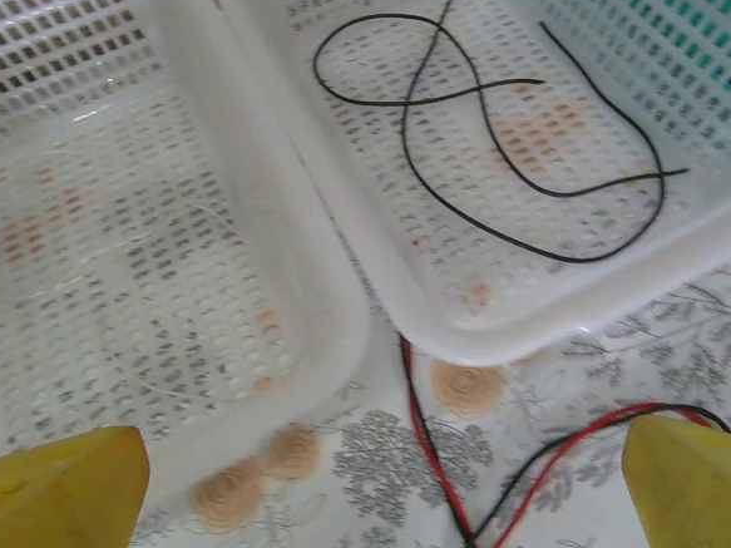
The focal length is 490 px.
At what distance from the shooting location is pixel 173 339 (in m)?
0.305

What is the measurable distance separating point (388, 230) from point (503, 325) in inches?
5.79

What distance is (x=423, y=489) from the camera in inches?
10.23

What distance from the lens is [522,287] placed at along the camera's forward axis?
298mm

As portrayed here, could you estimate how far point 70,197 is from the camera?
35.9 cm

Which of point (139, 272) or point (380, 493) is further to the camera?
point (139, 272)

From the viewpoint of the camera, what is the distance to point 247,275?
319 millimetres

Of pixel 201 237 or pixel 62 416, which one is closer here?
pixel 62 416

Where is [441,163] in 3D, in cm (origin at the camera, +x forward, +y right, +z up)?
(34.0, 5.4, 7.7)

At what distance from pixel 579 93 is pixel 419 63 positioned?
0.124 metres

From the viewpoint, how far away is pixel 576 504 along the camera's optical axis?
0.250 meters

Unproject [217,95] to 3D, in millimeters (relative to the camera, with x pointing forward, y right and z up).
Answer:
(300, -91, 110)

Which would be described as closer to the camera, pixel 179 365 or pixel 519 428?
pixel 519 428

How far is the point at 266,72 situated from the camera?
254mm

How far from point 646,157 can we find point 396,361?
220 mm

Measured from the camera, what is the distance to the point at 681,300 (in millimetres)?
289

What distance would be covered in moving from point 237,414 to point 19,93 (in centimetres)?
33.3

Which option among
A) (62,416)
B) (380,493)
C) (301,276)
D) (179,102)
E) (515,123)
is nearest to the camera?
(301,276)

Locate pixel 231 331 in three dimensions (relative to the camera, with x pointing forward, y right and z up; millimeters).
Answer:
(304, -83, -36)

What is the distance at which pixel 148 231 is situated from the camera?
1.116ft

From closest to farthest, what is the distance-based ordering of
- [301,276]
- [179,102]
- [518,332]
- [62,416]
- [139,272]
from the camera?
1. [518,332]
2. [301,276]
3. [62,416]
4. [139,272]
5. [179,102]

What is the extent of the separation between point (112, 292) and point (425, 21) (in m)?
0.310

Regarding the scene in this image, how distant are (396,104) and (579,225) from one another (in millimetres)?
157
